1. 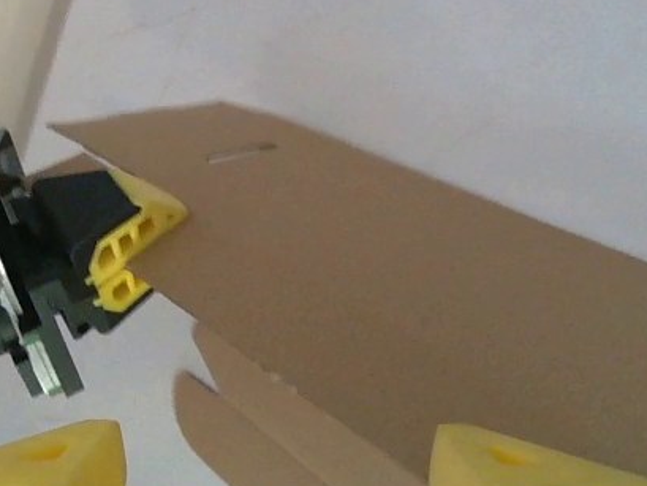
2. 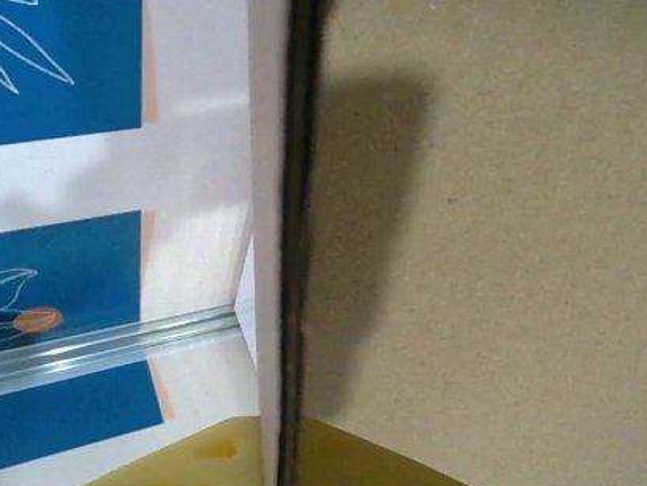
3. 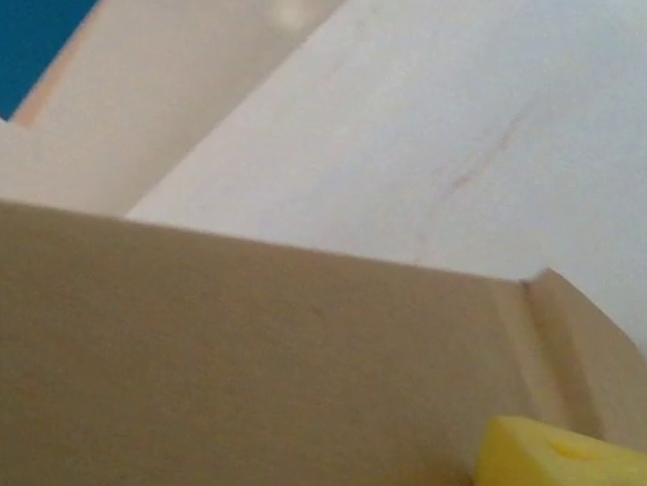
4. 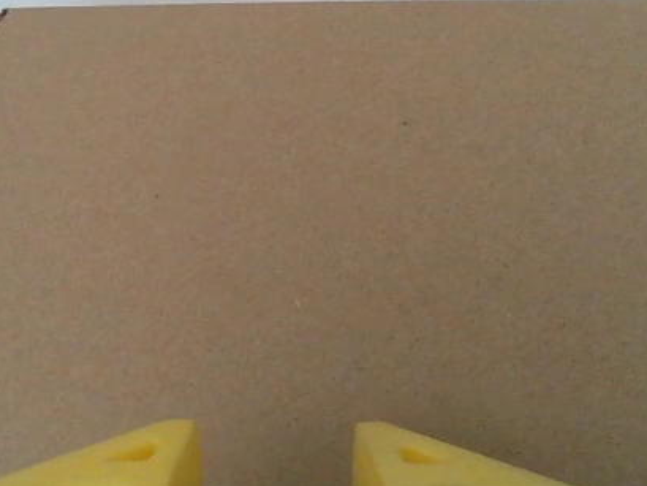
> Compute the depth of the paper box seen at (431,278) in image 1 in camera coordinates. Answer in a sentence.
The camera sees the paper box seen at (431,278) in image 1 at a depth of 0.267 meters.
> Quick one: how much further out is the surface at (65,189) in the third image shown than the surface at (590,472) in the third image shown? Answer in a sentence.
Subtracting the depth of the surface at (590,472) in the third image shown from that of the surface at (65,189) in the third image shown gives 0.504 meters.
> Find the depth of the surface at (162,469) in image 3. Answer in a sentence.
The distance from the camera to the surface at (162,469) in image 3 is 0.070 meters.
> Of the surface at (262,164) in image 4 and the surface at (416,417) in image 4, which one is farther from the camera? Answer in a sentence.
Comparing how far the surface at (416,417) in image 4 and the surface at (262,164) in image 4 are from the camera, the farther is the surface at (262,164) in image 4.
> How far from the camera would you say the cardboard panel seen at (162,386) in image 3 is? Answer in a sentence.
The range from the camera to the cardboard panel seen at (162,386) in image 3 is 0.076 meters.
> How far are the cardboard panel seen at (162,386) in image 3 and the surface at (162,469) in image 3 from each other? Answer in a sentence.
The distance separating the cardboard panel seen at (162,386) in image 3 and the surface at (162,469) in image 3 is roughly 0.010 meters.
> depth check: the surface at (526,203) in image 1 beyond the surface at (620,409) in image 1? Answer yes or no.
yes
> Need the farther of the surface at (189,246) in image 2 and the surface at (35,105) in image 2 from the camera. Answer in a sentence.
Out of the surface at (189,246) in image 2 and the surface at (35,105) in image 2, the one further from the camera is the surface at (189,246) in image 2.
